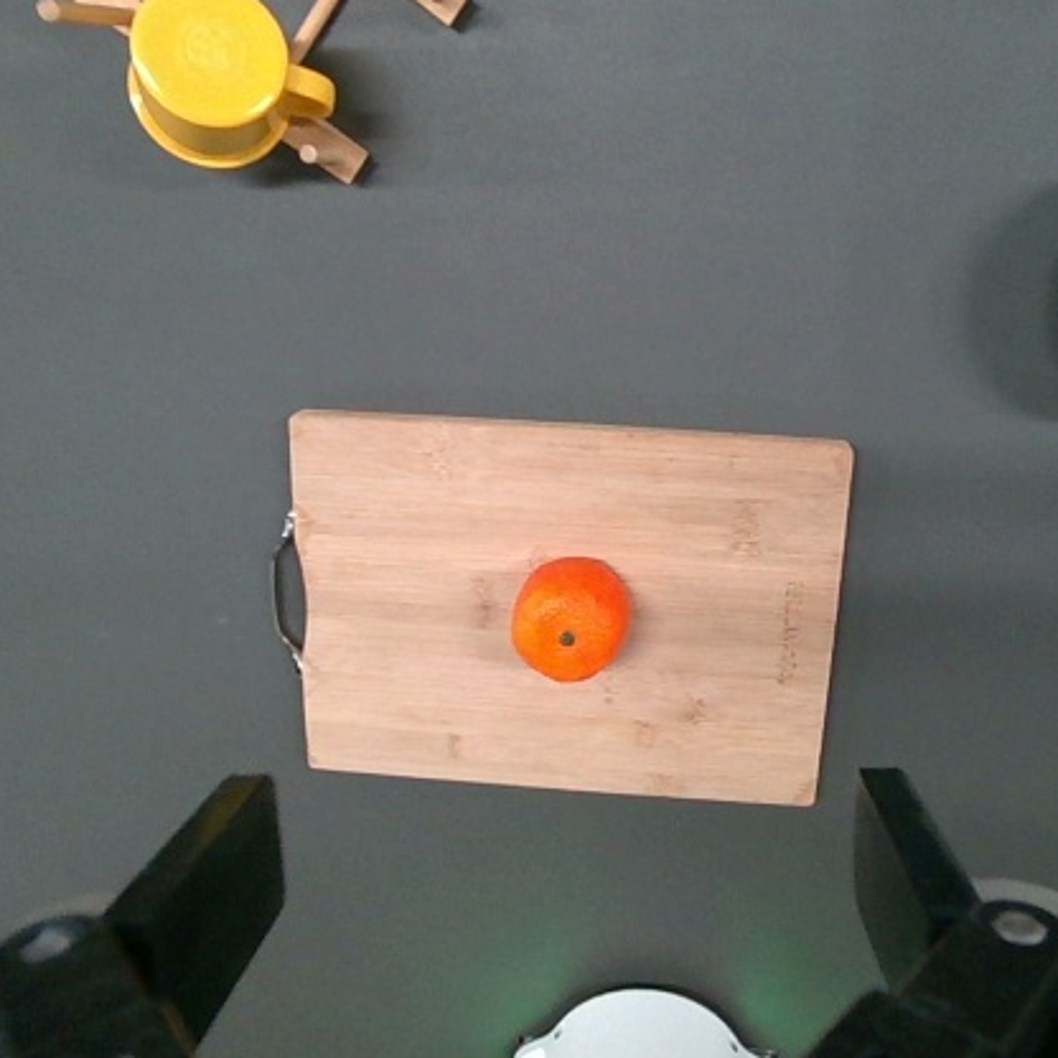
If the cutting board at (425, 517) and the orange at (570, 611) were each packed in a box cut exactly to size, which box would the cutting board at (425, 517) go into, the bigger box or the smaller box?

the bigger box

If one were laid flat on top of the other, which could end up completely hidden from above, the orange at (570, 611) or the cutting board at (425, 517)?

the orange

